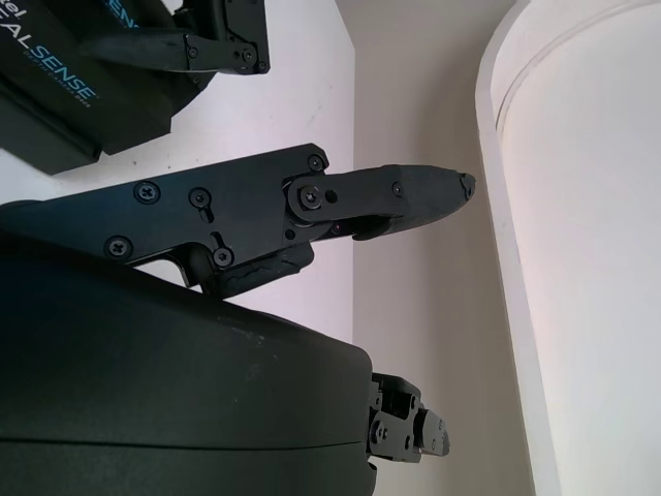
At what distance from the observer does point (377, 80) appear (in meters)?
0.976

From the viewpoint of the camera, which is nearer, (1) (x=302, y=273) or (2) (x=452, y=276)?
(1) (x=302, y=273)

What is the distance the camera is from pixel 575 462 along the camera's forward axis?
68.1 centimetres

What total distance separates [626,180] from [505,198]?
284 millimetres

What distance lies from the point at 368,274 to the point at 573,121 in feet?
1.859

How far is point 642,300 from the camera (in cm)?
72.3

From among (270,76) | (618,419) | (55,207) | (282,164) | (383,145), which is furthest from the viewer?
(383,145)

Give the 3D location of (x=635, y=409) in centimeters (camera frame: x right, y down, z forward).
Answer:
(49.9, 27.0, 67.7)

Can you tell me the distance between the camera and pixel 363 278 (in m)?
0.829

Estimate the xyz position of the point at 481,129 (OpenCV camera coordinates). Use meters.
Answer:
(0.281, -0.235, 0.797)

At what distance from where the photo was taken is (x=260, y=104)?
474 mm

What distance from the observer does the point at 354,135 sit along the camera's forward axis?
94.4 cm

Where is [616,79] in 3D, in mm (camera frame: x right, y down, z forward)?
(612, -376, 888)

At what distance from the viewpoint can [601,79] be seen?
0.899 metres

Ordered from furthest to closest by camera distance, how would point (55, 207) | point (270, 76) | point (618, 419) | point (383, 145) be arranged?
point (383, 145) → point (618, 419) → point (270, 76) → point (55, 207)

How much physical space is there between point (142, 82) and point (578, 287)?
0.802 metres

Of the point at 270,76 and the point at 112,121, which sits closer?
the point at 112,121

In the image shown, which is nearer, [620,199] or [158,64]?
[158,64]

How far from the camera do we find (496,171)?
76.0cm

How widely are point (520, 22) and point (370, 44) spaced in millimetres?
342

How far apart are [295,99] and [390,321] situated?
446mm

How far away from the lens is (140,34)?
177 millimetres

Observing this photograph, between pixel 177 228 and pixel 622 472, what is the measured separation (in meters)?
0.849
